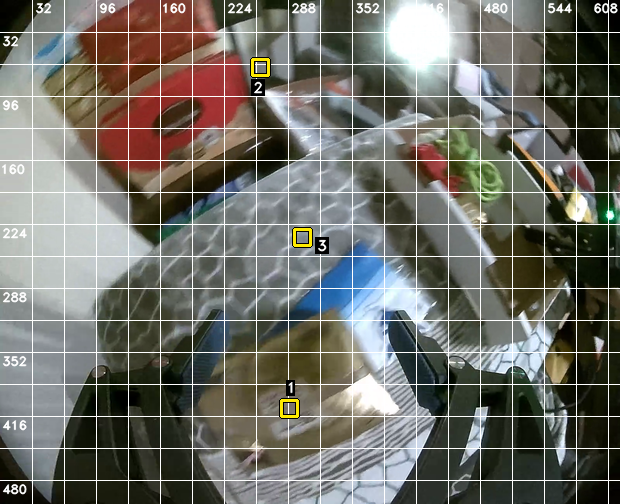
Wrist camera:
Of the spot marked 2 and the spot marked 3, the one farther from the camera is the spot marked 2.
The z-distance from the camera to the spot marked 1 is 5 inches.
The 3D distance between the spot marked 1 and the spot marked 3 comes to 6 inches.
